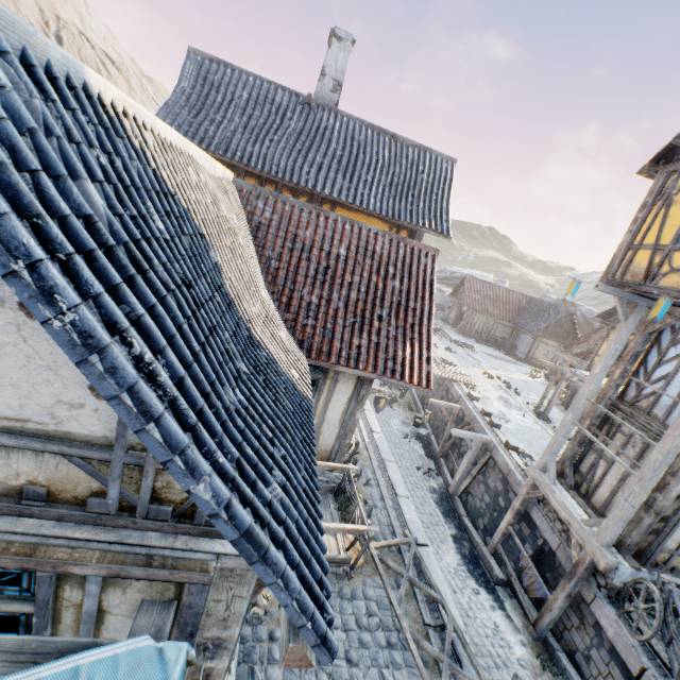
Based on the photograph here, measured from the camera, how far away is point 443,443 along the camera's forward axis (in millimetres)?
17156

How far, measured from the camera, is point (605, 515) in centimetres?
930

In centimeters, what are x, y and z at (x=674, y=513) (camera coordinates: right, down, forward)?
(759, 395, 772)

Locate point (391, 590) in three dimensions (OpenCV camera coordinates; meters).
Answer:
(0.98, 4.76, 6.47)

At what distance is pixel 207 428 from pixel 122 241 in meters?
1.19

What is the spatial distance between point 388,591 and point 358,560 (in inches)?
30.7

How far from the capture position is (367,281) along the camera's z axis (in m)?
8.30

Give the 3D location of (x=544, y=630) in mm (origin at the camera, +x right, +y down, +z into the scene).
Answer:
(5452, 7746, 9062)

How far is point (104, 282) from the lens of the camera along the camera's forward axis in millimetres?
1664

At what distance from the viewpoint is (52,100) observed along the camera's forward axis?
1.81 metres

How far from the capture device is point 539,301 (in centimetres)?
3606

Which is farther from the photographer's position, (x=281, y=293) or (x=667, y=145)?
(x=667, y=145)

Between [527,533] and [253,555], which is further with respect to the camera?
[527,533]

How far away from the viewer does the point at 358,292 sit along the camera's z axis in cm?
811

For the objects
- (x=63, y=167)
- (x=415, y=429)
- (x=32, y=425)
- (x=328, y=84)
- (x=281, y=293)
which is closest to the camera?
(x=63, y=167)

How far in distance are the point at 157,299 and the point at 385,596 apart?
23.0 feet

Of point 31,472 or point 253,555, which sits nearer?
point 253,555

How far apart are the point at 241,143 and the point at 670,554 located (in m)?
15.8

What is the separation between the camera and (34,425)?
7.50 feet

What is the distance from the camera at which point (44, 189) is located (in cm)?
149

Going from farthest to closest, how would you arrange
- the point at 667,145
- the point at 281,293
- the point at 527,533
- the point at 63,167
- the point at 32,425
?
the point at 527,533 > the point at 667,145 > the point at 281,293 > the point at 32,425 > the point at 63,167

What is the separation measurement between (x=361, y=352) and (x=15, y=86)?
6449 mm

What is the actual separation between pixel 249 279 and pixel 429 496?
43.6ft
